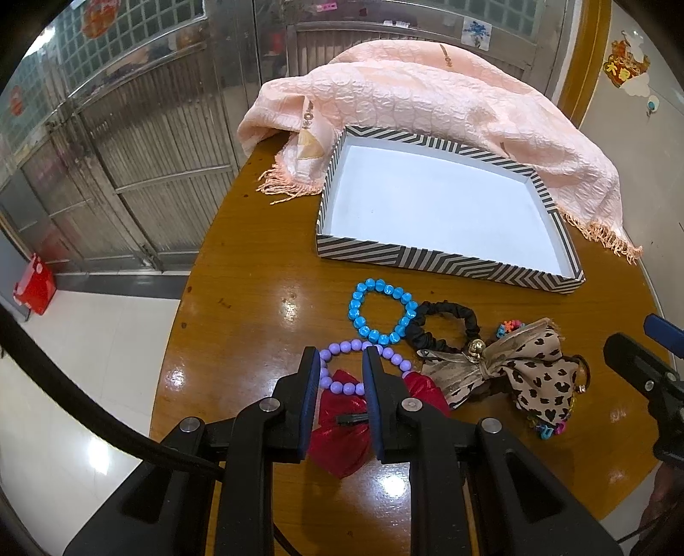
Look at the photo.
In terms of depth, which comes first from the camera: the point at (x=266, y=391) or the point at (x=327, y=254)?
the point at (x=266, y=391)
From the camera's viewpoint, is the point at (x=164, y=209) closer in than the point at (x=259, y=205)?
no
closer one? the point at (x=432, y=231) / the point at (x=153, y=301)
the point at (x=432, y=231)
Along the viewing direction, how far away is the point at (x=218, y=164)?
approx. 72.4 cm
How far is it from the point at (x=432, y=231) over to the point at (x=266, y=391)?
approx. 24.0 cm
